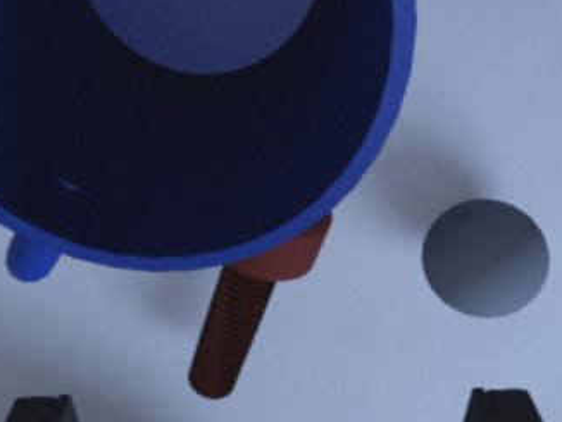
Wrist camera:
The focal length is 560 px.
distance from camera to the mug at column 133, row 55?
about 16.0 cm
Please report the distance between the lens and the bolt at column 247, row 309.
about 18.8 cm
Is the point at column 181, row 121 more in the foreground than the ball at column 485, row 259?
yep
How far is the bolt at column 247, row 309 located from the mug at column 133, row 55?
about 8.9 cm
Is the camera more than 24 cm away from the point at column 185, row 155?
nope
